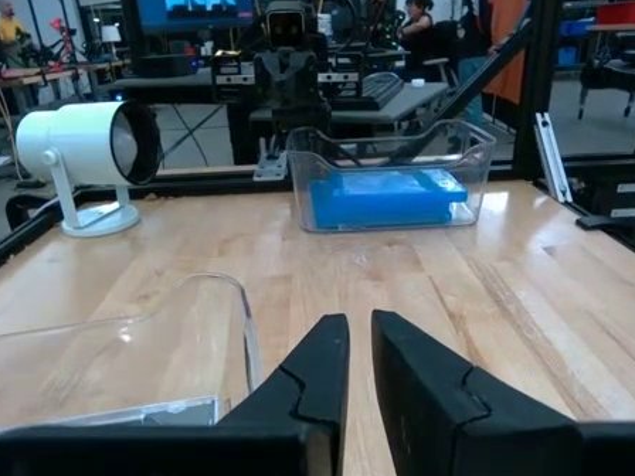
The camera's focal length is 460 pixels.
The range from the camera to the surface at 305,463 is 3.6 centimetres.
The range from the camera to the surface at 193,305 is 45.6 centimetres.
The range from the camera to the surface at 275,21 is 55.0 centimetres.
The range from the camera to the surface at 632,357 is 35.7 centimetres.
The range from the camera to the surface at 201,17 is 115.7 centimetres.
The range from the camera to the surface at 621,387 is 32.9 centimetres.
